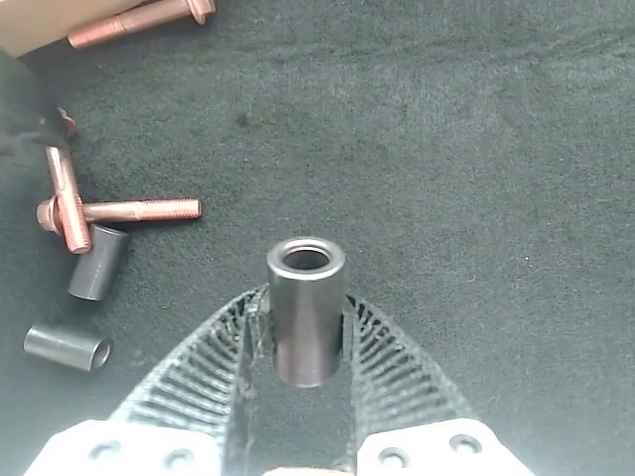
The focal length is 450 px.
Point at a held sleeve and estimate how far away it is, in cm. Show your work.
Location: (307, 317)
Endpoints: (306, 237), (306, 387)
Span in the image = 387 - 237 = 150 px
Actual span ≈ 4.1 cm
Distance = focal length * actual span / span in the image = 450 * 4.1 / 150 = 12.3 cm
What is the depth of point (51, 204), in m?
0.217
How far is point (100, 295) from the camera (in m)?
0.224
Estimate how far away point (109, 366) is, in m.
0.228
